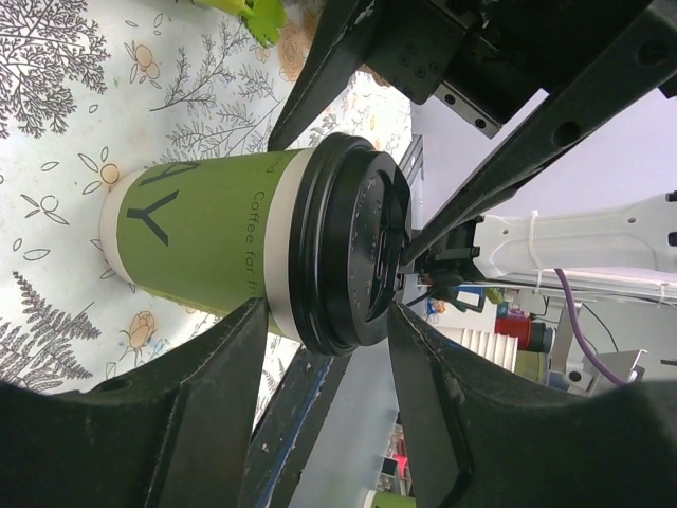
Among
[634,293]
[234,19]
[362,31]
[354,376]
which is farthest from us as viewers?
[634,293]

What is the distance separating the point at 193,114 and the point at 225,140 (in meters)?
0.032

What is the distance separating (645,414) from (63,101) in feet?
0.668

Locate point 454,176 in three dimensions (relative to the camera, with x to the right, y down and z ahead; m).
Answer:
(0.240, -0.158, 0.802)

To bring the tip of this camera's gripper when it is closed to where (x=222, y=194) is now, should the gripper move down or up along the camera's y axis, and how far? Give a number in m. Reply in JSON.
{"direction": "up", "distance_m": 0.042}

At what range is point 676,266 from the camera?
1.247ft

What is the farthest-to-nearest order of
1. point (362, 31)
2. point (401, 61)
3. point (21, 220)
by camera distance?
point (401, 61), point (362, 31), point (21, 220)

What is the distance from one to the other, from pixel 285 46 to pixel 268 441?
0.326m

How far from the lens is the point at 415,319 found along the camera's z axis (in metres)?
0.120

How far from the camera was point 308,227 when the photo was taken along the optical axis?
0.438 feet

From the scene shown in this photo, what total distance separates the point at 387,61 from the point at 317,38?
55 mm

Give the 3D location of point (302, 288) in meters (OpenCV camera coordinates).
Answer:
(-0.009, 0.010, 0.134)

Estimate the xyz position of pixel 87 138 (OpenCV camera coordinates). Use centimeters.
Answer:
(-10.5, -5.2, 17.8)

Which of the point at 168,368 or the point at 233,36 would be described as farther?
the point at 233,36

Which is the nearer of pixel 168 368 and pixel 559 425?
pixel 559 425

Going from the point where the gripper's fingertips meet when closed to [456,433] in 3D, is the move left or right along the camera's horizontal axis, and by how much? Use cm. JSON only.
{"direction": "right", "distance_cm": 2.2}

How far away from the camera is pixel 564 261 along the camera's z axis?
0.446 metres

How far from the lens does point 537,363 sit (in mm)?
2778

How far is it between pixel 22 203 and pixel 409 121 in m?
0.628

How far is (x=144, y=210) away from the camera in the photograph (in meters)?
0.173

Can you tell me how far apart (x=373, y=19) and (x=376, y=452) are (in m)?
0.714

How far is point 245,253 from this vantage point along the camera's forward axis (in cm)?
14.5

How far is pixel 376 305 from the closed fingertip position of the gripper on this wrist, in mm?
29

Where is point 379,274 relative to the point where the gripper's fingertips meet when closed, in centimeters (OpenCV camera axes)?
(2.1, -1.1, 2.1)

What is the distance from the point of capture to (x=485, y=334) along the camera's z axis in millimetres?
878

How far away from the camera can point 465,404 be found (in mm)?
64

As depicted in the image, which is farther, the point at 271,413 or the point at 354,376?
the point at 354,376
